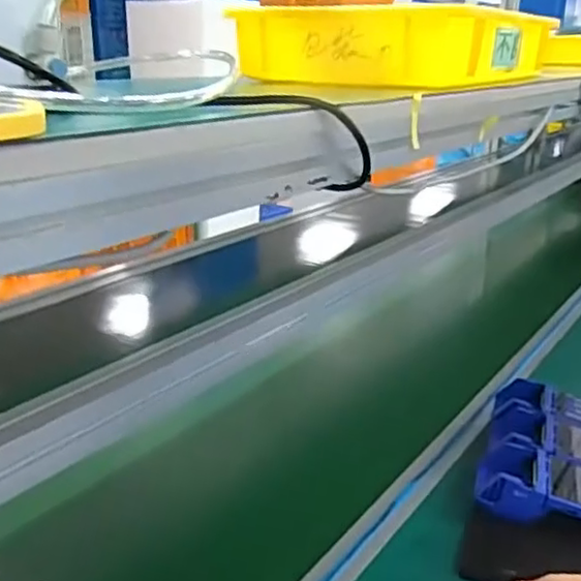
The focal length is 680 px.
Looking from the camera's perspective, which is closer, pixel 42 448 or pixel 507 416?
pixel 42 448

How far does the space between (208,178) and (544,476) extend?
0.474 meters

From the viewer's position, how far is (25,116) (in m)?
0.314

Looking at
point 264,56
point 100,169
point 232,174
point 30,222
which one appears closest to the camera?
point 30,222

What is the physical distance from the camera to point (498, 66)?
79.2cm

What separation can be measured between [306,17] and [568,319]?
759mm

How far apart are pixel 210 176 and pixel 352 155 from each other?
126mm

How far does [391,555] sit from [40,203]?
49.1 centimetres

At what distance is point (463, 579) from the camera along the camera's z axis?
622 millimetres

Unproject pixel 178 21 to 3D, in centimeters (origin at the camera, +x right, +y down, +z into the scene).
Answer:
(-44.0, -105.1, 268.4)

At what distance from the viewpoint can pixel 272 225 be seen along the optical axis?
0.932 metres

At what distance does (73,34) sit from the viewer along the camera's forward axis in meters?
2.690

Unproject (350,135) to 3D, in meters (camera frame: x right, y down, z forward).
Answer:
(0.044, -0.113, 0.504)

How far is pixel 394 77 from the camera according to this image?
69.1 cm

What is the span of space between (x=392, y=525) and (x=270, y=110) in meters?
0.458

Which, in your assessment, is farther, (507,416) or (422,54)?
(507,416)

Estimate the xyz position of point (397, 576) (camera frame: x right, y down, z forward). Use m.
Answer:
(0.100, 0.267, 0.627)

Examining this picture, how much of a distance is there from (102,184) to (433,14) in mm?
424

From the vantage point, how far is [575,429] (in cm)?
77.5

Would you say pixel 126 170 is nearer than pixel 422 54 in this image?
Yes

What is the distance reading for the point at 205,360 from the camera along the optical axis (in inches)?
23.86

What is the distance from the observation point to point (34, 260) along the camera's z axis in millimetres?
345

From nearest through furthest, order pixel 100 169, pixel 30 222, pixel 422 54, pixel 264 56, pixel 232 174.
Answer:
1. pixel 30 222
2. pixel 100 169
3. pixel 232 174
4. pixel 422 54
5. pixel 264 56
